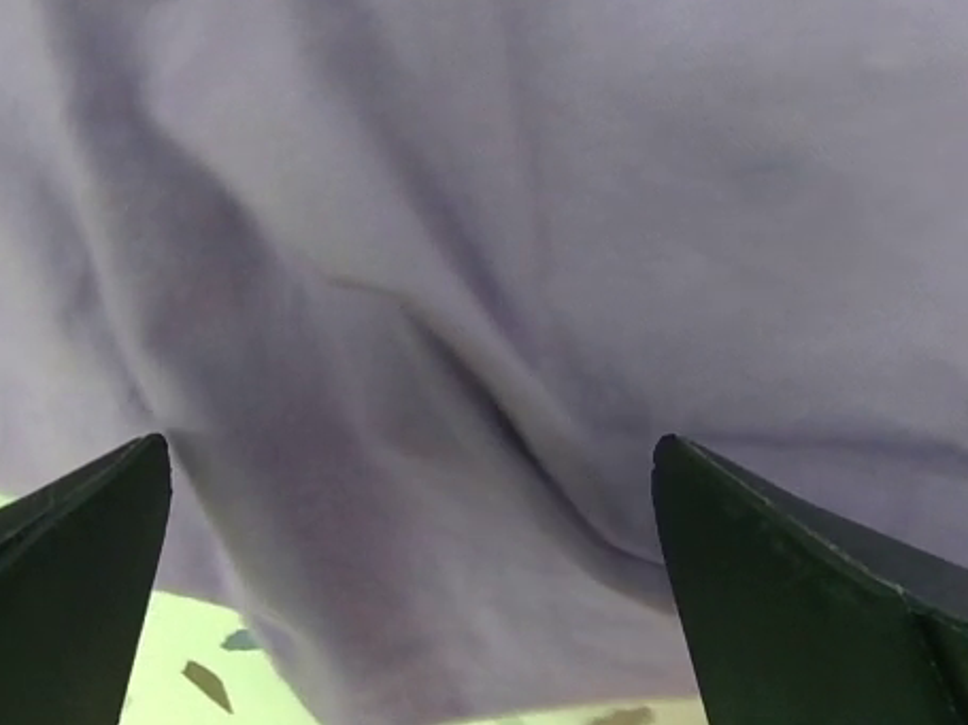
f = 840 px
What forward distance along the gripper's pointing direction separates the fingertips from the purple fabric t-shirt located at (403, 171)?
The purple fabric t-shirt located at (403, 171): 3.5 centimeters.
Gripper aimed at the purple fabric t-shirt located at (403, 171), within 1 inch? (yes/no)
No
